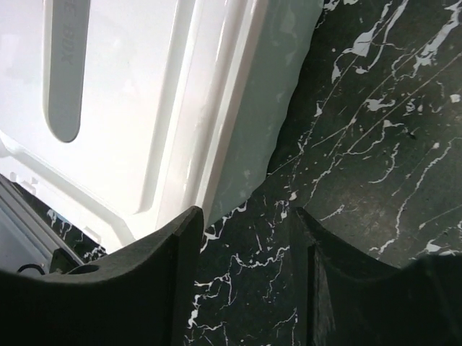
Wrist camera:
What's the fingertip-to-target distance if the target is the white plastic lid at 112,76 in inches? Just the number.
3.9
